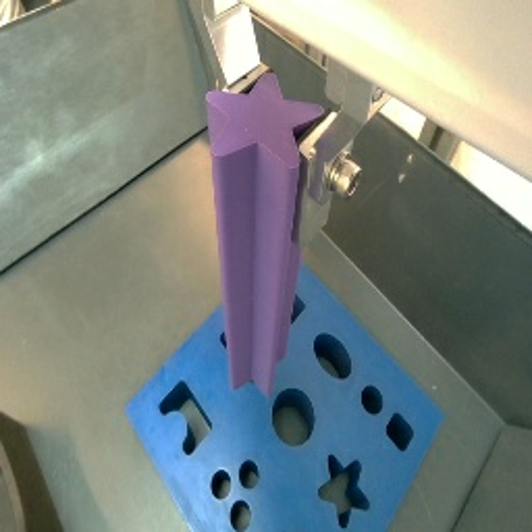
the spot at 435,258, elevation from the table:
0.075 m.
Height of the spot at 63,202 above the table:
0.028 m.
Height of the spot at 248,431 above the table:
0.050 m.
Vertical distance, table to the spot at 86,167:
0.049 m.
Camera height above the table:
0.379 m.
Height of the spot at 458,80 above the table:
0.342 m.
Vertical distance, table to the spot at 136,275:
0.000 m.
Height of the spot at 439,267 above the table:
0.072 m.
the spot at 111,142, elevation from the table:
0.057 m.
